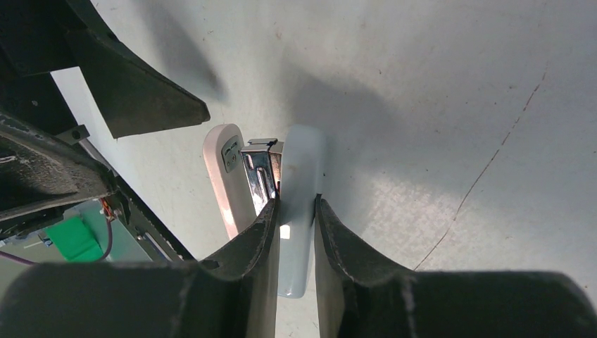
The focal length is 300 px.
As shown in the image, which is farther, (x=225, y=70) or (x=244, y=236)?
(x=225, y=70)

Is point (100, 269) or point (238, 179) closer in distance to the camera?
point (100, 269)

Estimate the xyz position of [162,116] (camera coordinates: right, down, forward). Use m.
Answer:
(-0.093, -0.035, 0.202)

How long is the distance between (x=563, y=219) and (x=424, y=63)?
7.5 centimetres

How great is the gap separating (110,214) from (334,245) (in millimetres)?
550

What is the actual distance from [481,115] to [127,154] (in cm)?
39.0

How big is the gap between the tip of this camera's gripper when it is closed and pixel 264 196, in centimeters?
1.7

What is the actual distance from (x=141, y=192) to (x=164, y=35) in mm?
265

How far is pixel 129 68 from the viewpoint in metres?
0.190

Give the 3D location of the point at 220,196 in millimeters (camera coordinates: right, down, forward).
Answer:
(-40, 13, 150)

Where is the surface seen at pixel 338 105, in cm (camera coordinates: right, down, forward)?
(1.8, -3.1, 14.7)

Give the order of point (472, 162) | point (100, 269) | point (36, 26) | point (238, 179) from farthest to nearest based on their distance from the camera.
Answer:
point (36, 26) → point (238, 179) → point (472, 162) → point (100, 269)

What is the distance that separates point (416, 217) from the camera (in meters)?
0.147

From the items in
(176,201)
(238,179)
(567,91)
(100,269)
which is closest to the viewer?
(100,269)

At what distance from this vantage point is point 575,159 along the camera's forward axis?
3.86 inches

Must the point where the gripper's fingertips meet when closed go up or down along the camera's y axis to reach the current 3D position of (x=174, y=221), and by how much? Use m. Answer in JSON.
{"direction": "down", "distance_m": 0.048}

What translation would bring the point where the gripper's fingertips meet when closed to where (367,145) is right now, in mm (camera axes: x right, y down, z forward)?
(34, -28, -3)

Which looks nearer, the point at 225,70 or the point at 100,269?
the point at 100,269

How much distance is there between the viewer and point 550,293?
3.2 centimetres

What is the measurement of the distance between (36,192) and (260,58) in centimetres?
11.9

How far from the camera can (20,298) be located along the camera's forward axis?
0.104 feet

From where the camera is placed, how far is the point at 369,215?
6.54 inches

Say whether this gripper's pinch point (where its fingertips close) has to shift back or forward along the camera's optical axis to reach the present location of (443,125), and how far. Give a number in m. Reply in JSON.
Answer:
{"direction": "back", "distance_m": 0.030}

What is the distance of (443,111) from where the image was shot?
0.385 feet

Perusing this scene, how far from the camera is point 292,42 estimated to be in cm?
14.8

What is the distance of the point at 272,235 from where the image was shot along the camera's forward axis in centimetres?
9.8

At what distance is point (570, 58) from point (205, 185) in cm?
25.7
